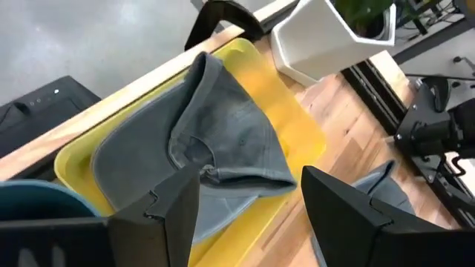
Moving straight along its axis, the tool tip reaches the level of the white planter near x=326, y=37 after 0.25 m.
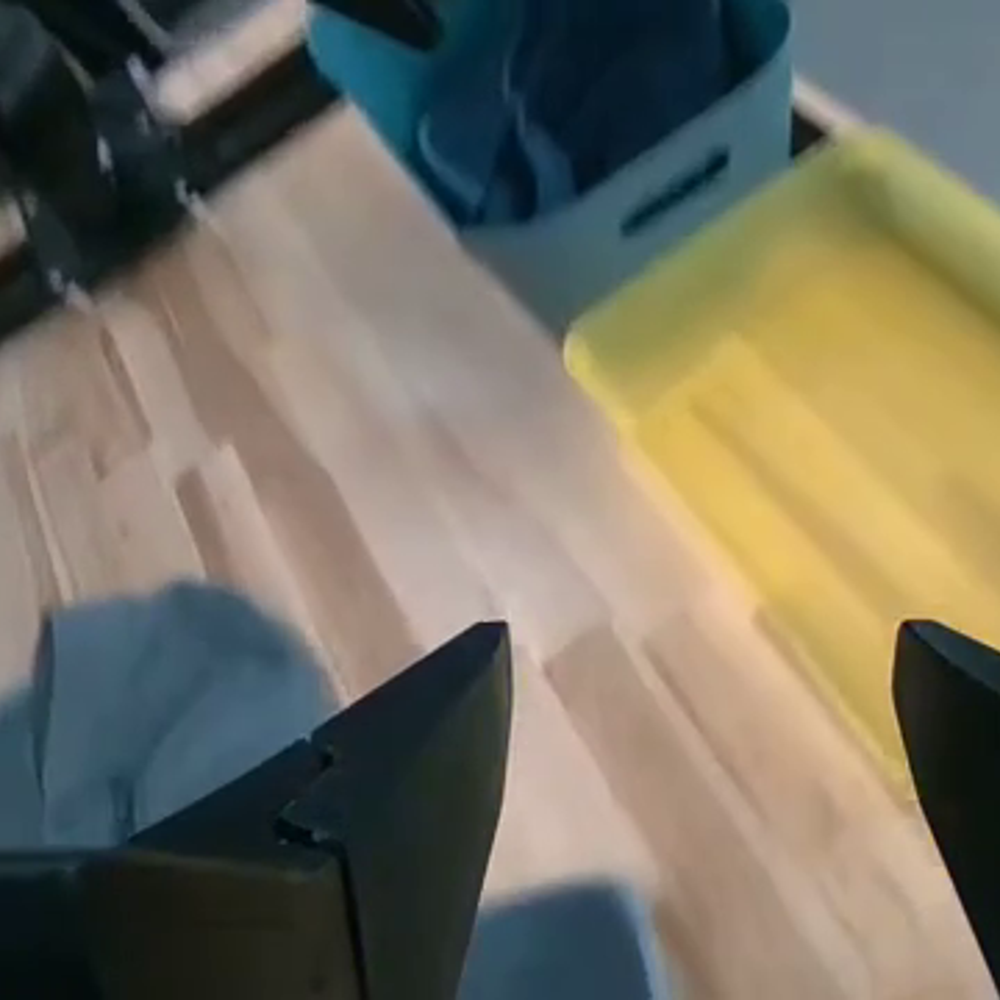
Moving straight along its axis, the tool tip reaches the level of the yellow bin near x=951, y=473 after 0.30 m.
